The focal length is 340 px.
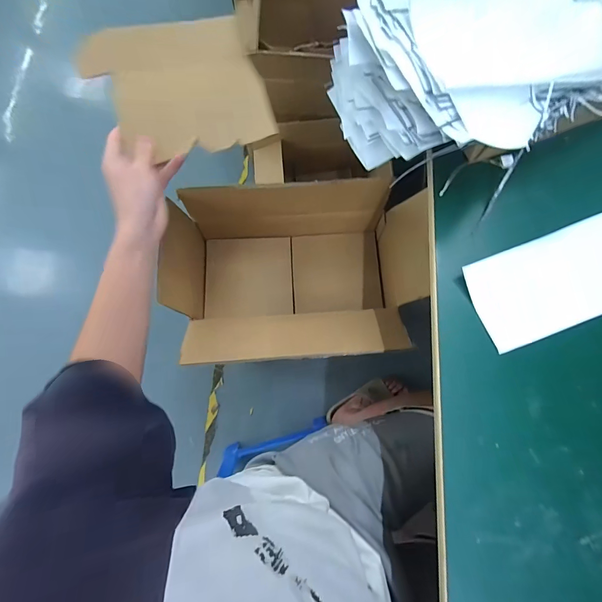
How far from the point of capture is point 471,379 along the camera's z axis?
1.258 ft

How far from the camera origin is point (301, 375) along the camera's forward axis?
1.090m

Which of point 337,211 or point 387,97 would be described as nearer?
point 387,97

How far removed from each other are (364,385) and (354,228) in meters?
0.567

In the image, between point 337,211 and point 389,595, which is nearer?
point 389,595

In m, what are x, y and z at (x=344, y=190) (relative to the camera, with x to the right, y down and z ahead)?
(0.079, -0.203, 0.616)

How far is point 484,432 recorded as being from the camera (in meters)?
0.369

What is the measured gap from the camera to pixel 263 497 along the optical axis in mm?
429

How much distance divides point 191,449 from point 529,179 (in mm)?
1059

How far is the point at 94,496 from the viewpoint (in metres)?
0.204

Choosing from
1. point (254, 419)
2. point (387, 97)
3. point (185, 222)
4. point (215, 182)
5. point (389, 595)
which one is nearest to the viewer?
point (387, 97)

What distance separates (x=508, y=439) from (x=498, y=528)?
8.9 centimetres

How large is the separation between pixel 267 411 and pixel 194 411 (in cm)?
22.4

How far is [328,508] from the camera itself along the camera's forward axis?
46.2cm

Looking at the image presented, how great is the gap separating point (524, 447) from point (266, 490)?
31.1cm

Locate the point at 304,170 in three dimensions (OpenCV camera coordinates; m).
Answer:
(0.011, -0.453, 1.164)

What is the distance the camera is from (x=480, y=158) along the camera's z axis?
448 millimetres

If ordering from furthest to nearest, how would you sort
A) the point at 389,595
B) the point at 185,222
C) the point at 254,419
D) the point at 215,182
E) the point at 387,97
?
the point at 215,182
the point at 254,419
the point at 185,222
the point at 389,595
the point at 387,97

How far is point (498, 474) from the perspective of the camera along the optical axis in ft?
1.172

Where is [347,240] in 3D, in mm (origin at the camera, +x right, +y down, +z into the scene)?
(110, -143, 787)

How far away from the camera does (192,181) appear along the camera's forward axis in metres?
1.430
